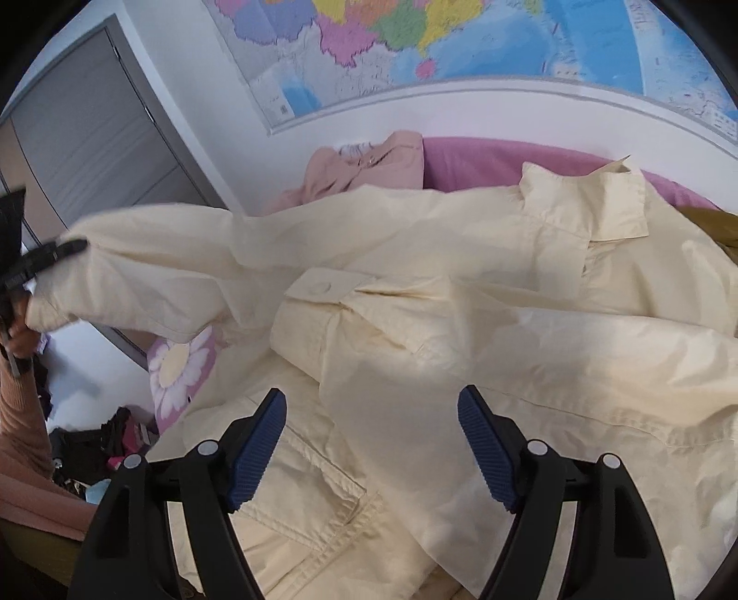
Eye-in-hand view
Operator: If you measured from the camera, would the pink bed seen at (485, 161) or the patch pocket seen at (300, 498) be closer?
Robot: patch pocket
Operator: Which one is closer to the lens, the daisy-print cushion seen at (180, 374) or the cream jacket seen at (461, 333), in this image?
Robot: cream jacket
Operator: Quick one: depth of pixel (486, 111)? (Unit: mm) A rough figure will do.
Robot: 275
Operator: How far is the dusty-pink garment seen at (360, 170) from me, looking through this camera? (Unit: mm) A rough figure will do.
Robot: 385
